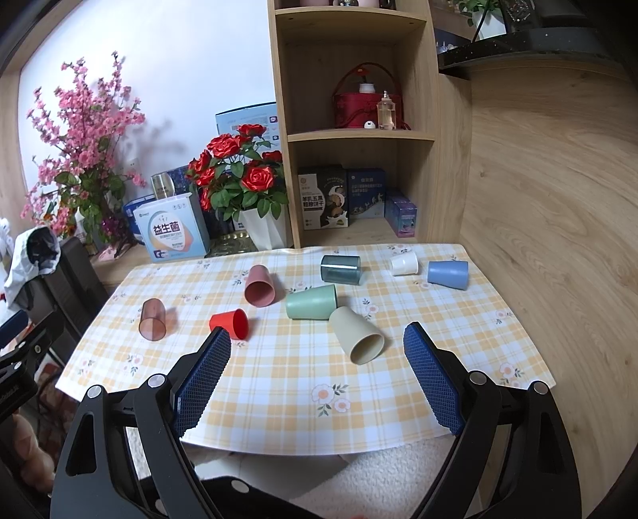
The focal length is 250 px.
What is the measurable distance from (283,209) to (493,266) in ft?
2.076

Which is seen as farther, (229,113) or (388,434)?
(229,113)

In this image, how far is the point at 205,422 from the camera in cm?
32.7

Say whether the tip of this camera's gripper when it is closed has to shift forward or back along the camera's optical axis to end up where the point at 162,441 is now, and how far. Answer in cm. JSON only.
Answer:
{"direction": "back", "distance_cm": 8.4}

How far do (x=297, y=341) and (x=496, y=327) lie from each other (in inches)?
17.51

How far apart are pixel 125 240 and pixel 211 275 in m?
0.739

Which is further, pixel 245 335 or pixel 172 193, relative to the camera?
pixel 172 193

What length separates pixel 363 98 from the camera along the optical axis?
0.669m

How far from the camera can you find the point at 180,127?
842 millimetres

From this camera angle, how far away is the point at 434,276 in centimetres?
56.8

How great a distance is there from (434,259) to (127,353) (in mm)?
880

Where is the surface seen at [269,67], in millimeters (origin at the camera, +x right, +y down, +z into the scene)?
(-177, -778, 728)

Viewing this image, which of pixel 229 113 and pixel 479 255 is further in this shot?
pixel 229 113

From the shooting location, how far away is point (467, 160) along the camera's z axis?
589 millimetres

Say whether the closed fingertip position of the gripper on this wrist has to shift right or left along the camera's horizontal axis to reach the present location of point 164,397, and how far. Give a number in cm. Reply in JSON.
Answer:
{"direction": "left", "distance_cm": 5.3}

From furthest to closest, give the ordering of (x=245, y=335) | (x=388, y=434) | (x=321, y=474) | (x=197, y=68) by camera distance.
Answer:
1. (x=197, y=68)
2. (x=321, y=474)
3. (x=245, y=335)
4. (x=388, y=434)

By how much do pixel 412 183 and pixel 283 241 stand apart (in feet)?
1.634

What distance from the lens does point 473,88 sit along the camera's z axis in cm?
45.1

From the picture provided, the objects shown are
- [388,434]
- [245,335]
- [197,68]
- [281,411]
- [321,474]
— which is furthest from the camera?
[197,68]

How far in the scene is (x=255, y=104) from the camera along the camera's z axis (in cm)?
81.7

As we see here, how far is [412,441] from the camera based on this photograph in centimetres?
28.2

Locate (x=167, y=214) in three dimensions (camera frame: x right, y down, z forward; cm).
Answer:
(-53.2, -18.4, 76.7)

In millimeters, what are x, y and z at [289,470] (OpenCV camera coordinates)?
(-83, 677, 606)

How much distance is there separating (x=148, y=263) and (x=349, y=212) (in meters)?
0.879

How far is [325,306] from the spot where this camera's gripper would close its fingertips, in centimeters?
36.3

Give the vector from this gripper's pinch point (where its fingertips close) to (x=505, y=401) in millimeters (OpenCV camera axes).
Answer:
(68, 13, -70)

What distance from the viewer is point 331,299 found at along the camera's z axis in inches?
19.09
